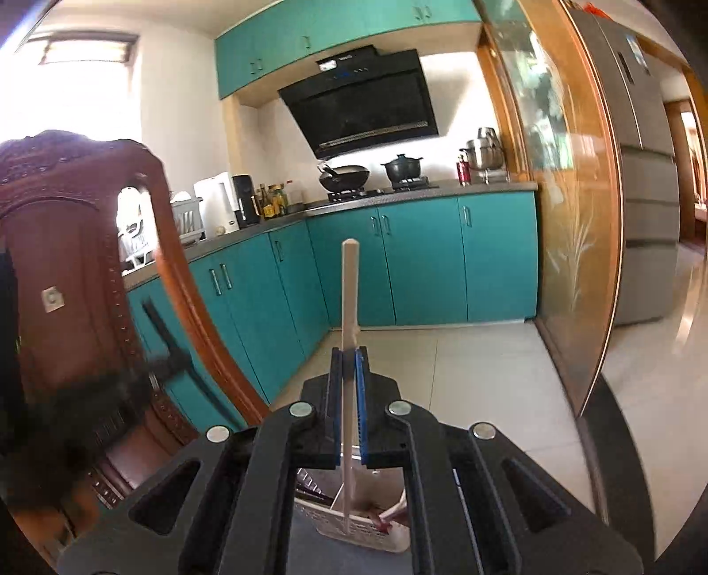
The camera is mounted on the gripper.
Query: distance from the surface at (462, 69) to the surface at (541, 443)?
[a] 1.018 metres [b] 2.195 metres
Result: [b] 2.195 metres
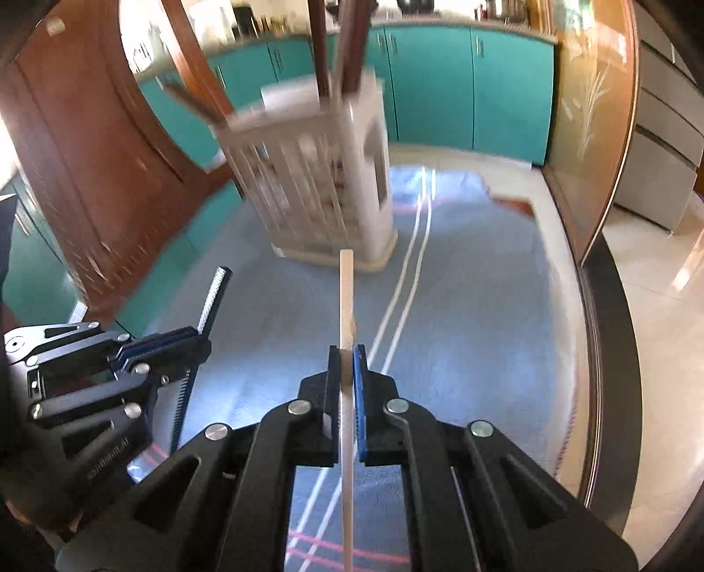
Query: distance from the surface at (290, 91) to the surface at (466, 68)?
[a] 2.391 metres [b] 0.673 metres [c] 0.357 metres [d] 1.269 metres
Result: [d] 1.269 metres
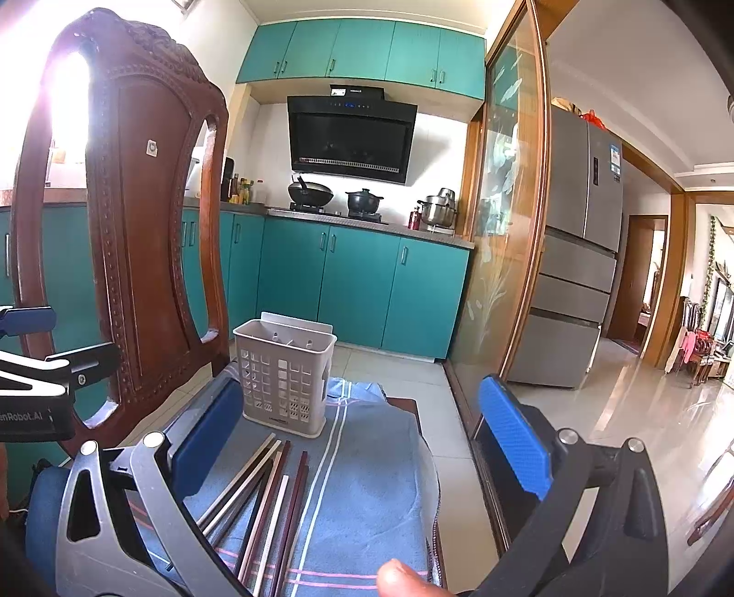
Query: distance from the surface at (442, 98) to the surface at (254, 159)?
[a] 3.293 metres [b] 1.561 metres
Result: [b] 1.561 metres
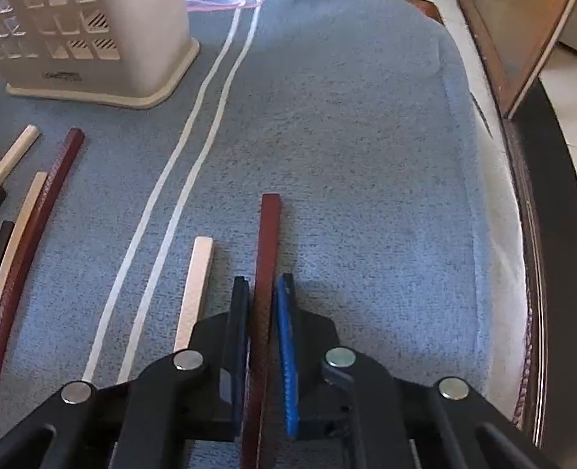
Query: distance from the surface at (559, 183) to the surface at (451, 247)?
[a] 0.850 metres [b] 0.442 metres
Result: [a] 0.850 metres
